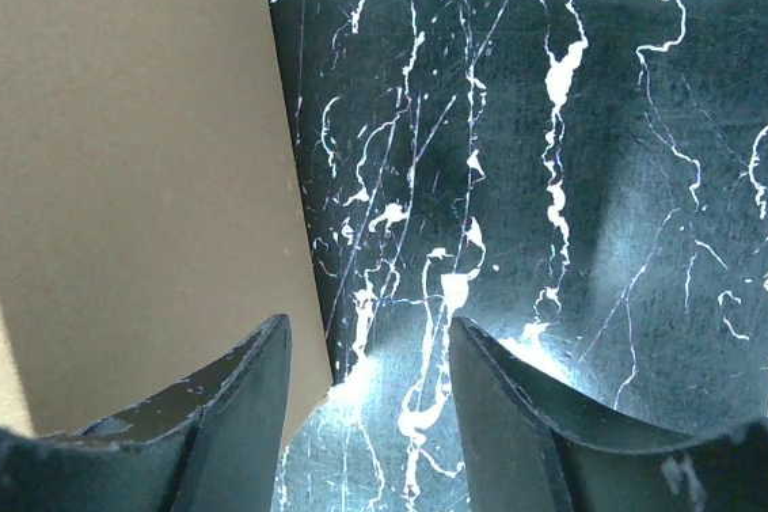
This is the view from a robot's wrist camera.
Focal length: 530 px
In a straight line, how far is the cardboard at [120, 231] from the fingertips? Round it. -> ~8 cm.
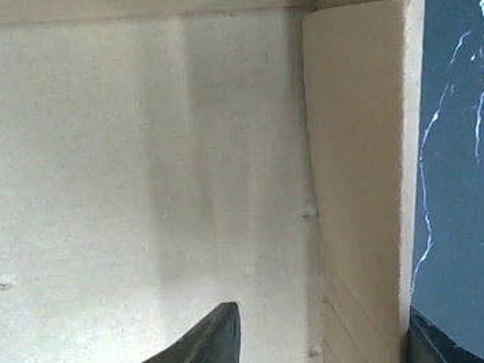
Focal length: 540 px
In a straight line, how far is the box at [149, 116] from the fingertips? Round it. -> ~7 cm.
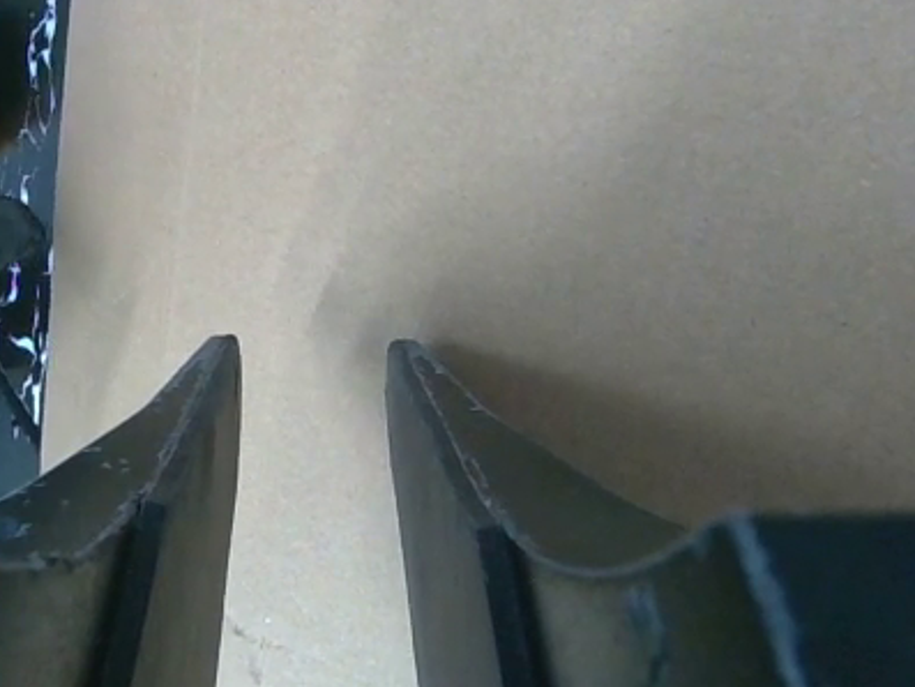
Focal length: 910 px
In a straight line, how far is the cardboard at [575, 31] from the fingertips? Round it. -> ~7 cm.
